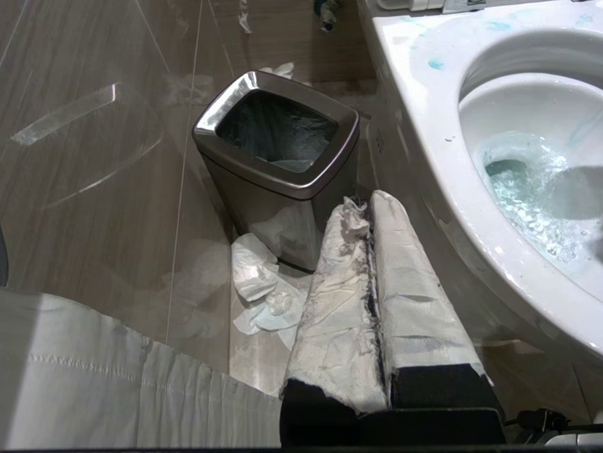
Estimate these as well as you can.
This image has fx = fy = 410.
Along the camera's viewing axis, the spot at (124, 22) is 509 mm out.
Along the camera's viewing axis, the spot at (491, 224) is 396 mm out.
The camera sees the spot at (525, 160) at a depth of 654 mm.
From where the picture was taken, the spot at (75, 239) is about 363 mm away.
